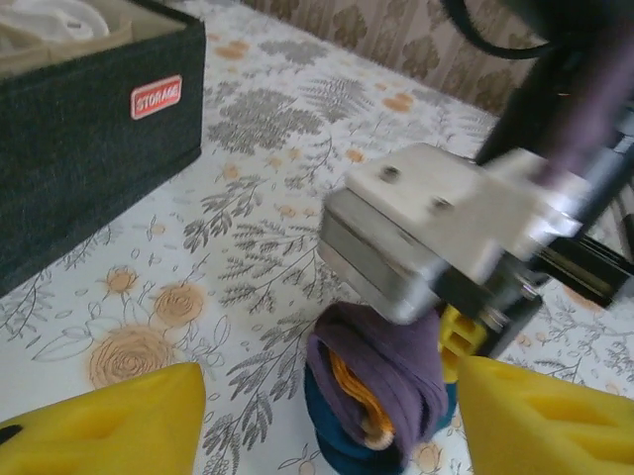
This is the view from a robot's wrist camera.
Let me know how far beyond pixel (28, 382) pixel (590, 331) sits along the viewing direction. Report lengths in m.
Roughly 0.128 meters.
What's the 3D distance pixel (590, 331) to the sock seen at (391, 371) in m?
It comes to 0.240 meters.
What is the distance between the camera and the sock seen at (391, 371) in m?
Its depth is about 0.160 meters.
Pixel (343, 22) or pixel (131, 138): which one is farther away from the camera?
Pixel (343, 22) is the more distant one.
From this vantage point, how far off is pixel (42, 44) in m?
I'd say 0.240 meters.
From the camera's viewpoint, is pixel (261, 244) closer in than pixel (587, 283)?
No.
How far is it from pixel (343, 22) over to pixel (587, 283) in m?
Roughly 0.692 meters in a straight line.
